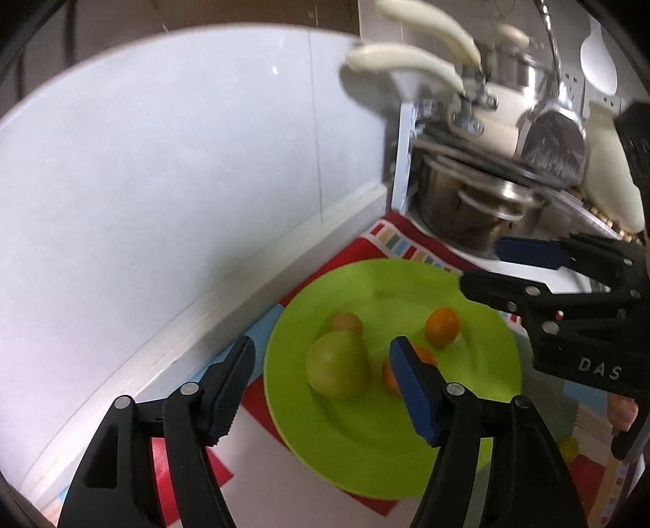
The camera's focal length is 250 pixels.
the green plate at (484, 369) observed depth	6.8 inches
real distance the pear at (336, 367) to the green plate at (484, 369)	5.3 inches
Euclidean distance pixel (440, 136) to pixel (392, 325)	9.0 inches
